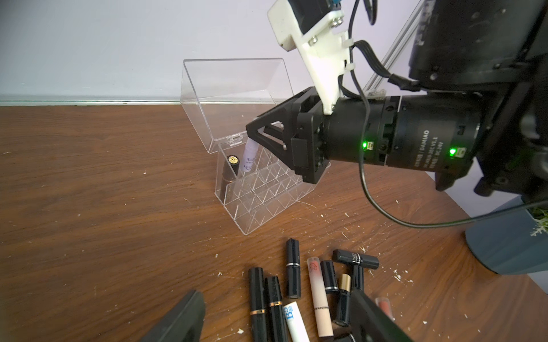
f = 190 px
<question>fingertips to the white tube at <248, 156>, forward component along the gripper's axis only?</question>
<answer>approx. 208 millimetres</answer>
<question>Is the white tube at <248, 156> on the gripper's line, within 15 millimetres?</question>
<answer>no</answer>
